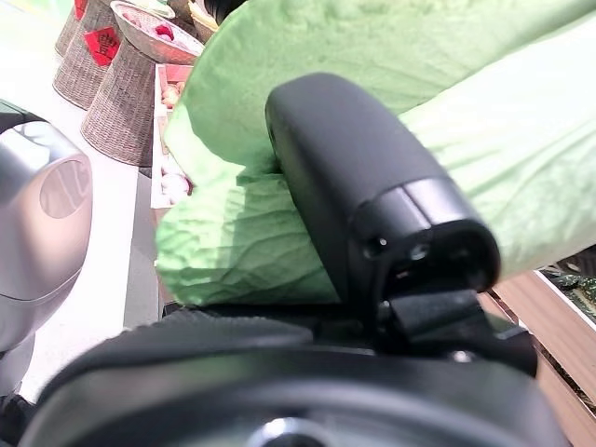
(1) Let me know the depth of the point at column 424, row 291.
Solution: 59mm
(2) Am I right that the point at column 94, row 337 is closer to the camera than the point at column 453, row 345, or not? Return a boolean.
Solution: false
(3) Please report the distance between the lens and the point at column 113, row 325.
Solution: 754mm
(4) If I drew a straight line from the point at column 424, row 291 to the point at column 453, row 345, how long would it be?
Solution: 11mm
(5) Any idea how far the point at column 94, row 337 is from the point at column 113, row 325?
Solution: 50mm
